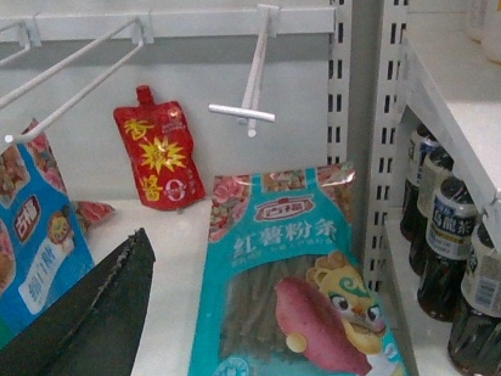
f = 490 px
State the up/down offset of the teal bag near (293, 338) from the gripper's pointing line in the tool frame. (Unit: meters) 0.308 m down.
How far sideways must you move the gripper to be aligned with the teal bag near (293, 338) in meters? 0.018 m to the left.
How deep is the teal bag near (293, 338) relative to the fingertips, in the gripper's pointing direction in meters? ~0.216 m.
